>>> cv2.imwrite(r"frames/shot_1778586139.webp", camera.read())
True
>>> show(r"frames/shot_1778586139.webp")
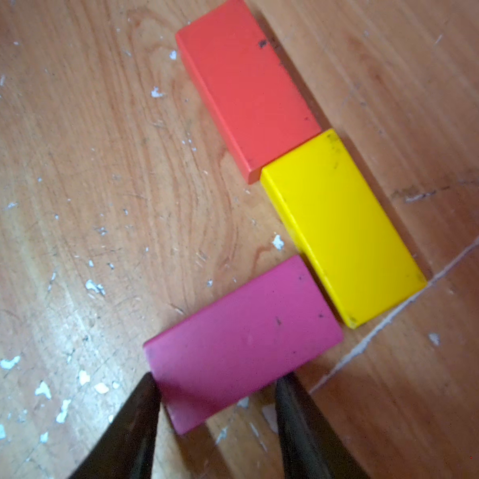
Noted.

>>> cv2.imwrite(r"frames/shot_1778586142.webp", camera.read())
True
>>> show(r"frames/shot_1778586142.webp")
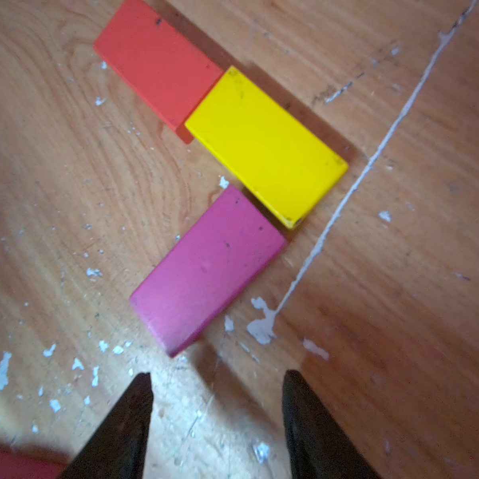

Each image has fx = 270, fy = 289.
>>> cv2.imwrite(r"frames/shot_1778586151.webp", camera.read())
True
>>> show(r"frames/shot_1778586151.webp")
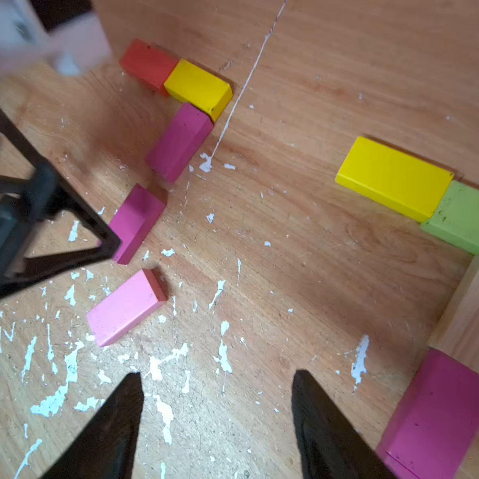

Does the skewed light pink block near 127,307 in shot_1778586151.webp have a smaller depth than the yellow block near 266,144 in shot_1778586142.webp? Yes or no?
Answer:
no
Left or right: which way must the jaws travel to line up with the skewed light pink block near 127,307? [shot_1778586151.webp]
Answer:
left
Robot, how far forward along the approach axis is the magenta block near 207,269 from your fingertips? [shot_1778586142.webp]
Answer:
0.9 in
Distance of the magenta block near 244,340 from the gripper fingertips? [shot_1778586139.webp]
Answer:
0.8 in
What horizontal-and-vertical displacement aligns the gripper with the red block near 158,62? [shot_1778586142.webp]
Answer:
1.1 in left and 3.9 in up
